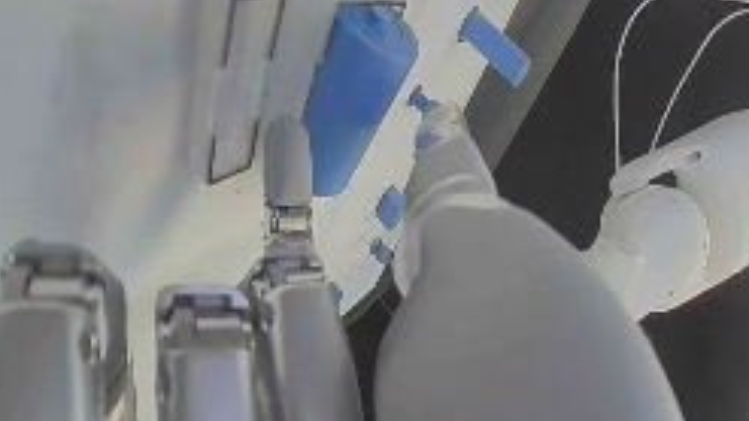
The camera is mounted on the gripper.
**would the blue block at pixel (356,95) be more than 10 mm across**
yes

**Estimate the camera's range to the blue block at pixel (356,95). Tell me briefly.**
The range from the camera to the blue block at pixel (356,95) is 5.3 in.

